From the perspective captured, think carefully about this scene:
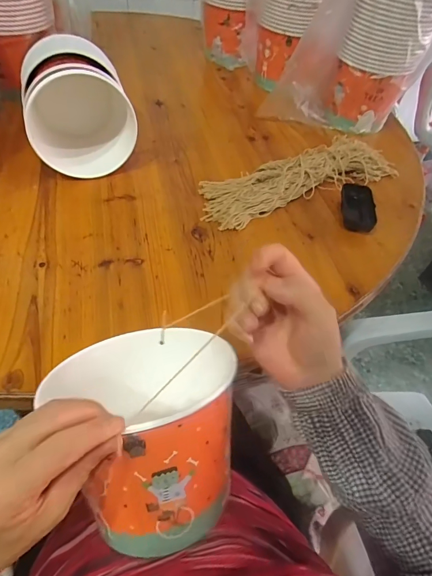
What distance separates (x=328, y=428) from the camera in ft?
0.99

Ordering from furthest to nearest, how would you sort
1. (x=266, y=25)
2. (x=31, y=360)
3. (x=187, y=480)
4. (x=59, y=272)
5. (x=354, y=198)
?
(x=266, y=25)
(x=354, y=198)
(x=59, y=272)
(x=31, y=360)
(x=187, y=480)

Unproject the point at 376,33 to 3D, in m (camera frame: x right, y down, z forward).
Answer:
(0.289, -0.458, 0.664)

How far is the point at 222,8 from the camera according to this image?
2.953ft

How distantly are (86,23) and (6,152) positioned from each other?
0.45 meters

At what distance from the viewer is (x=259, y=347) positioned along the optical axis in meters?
0.32

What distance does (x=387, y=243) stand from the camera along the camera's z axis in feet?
1.94

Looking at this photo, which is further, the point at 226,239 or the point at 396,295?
the point at 396,295

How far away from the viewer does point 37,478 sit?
19.7 cm

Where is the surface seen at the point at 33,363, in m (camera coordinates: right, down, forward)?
(-0.207, 0.085, 0.419)

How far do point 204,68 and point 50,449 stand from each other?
1.03 metres

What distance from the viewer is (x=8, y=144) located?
688mm

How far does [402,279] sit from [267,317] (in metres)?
1.49

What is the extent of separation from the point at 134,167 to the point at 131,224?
15.8 cm

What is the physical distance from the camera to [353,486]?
1.000 feet

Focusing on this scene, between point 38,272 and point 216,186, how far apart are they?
0.31 meters

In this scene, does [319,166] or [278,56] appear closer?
[319,166]

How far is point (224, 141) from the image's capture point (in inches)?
29.64

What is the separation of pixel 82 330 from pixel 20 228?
0.22 metres

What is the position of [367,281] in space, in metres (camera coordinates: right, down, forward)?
(0.221, -0.009, 0.538)

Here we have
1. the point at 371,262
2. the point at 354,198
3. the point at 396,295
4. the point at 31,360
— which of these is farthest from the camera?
the point at 396,295

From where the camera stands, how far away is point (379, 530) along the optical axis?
31.5cm

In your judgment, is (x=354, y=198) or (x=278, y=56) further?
(x=278, y=56)
